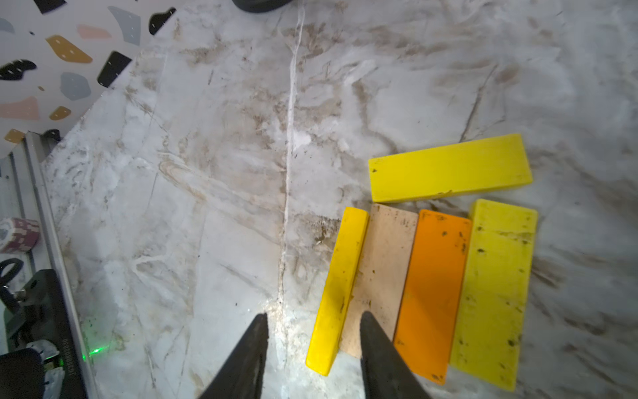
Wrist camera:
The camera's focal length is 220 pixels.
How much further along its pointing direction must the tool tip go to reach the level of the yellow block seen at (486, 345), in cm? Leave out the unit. 1.2
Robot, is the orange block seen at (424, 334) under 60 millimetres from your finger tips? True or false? False
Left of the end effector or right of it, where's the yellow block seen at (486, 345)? right
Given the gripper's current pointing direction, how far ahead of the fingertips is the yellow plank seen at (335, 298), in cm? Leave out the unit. 3.2
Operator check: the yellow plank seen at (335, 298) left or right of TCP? right
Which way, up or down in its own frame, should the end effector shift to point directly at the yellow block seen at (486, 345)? down
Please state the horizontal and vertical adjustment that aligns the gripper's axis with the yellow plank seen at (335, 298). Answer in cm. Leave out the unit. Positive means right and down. 1.2, 2.2
